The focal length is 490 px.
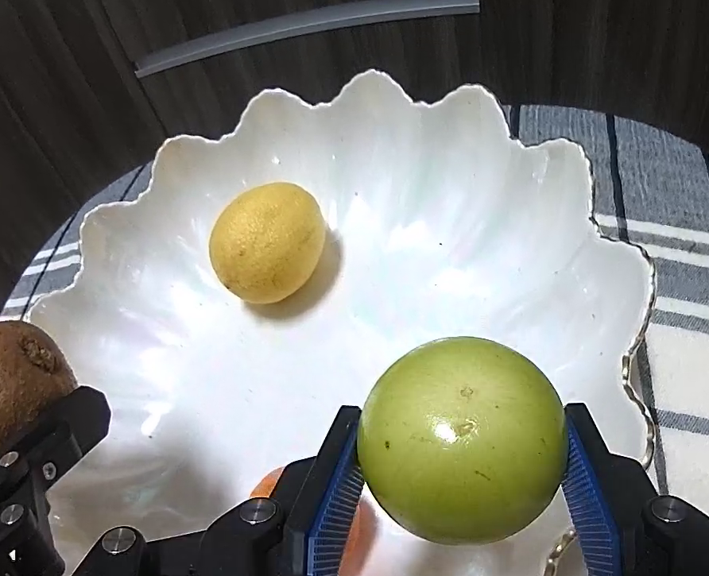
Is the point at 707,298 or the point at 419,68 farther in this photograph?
the point at 419,68

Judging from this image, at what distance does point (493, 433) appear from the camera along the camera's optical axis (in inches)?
3.37

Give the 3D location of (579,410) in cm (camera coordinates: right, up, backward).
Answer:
(4.9, -2.8, -9.8)

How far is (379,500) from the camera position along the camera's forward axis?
0.10 m

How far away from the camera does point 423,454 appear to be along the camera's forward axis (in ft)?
0.29

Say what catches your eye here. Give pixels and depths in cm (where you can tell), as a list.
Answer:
- green round fruit [465,438]: 8.6 cm
- kiwi [5,384]

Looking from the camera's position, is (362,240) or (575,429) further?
(362,240)

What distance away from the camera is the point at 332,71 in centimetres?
70.9

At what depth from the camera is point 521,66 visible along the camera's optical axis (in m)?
0.64

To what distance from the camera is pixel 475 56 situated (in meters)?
0.64

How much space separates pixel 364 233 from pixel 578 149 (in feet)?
0.41

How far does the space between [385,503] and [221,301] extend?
0.637 feet

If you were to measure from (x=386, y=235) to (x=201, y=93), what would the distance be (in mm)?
666

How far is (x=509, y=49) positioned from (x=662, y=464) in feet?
2.06

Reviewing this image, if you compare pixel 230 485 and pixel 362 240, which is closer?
pixel 230 485

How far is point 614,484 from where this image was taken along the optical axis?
7.3 cm

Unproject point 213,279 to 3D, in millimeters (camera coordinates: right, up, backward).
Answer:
(-82, 5, -274)

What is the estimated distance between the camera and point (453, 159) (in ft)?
0.76
